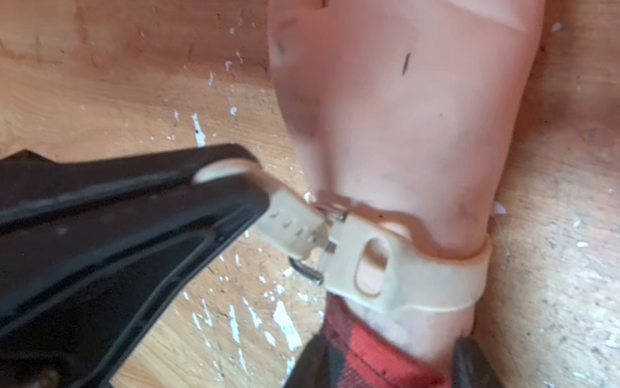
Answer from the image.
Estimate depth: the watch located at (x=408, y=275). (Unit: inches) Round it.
About 5 inches
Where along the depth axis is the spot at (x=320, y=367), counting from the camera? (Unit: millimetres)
About 93 millimetres
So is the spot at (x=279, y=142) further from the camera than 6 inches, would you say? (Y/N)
Y
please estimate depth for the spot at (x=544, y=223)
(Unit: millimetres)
About 137 millimetres
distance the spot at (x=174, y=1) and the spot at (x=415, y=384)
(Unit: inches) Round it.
About 9 inches
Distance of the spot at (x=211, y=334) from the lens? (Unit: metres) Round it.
About 0.31 metres
